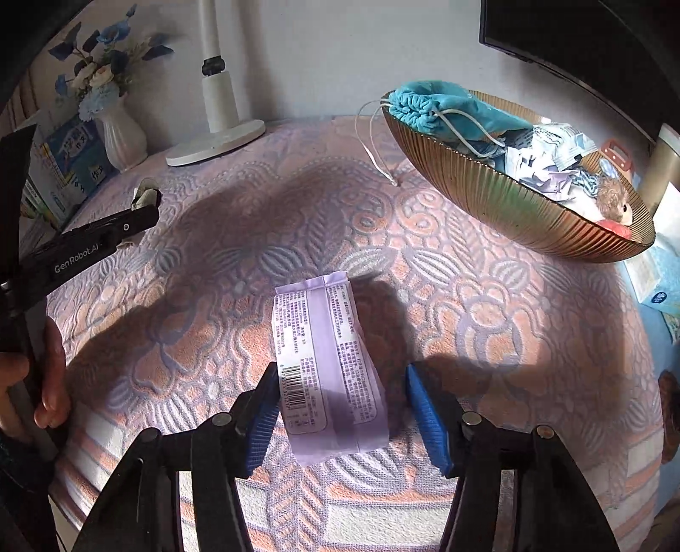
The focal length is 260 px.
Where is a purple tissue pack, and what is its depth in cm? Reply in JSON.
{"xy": [334, 412], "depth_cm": 9.6}
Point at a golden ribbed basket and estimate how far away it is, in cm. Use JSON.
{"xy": [534, 221], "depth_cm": 10.3}
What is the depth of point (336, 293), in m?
0.128
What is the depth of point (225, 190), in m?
0.225
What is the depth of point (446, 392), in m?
0.086
